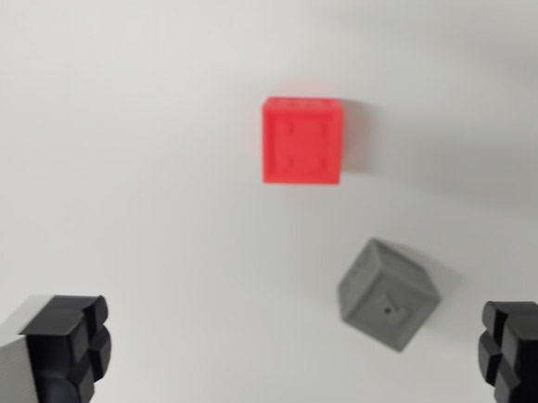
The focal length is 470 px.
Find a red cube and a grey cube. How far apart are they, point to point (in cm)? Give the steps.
Red cube: pixel (301, 126), depth ≈ 31.6 cm
Grey cube: pixel (388, 295), depth ≈ 34.9 cm
Difference across the image ≈ 13.7 cm
Depth difference = 34.9 − 31.6 = 3.3 cm
Straight-line distance = √(difference across the image² + depth difference²) = √(13.7² + 3.3²) = 14.1 cm
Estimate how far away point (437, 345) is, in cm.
42.1
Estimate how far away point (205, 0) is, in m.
0.342
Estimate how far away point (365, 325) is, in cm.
35.4
